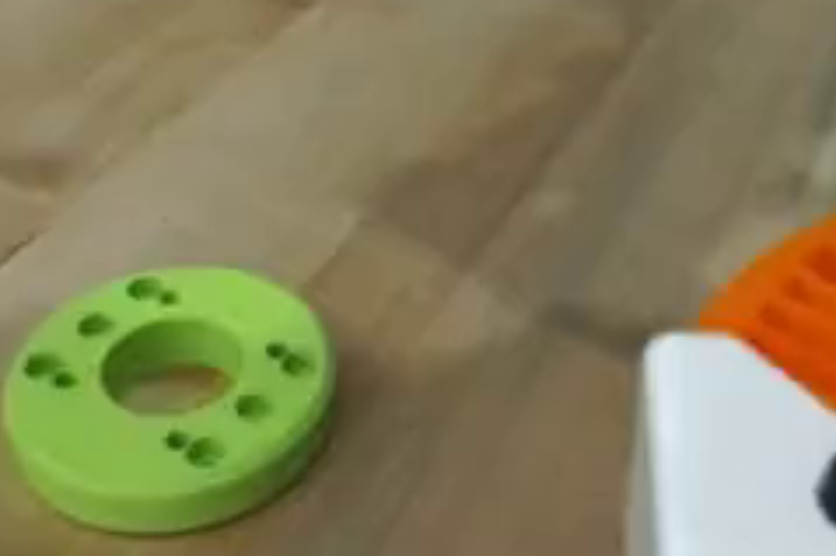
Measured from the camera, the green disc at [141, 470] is 327 mm away.
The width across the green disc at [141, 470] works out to 86 mm.
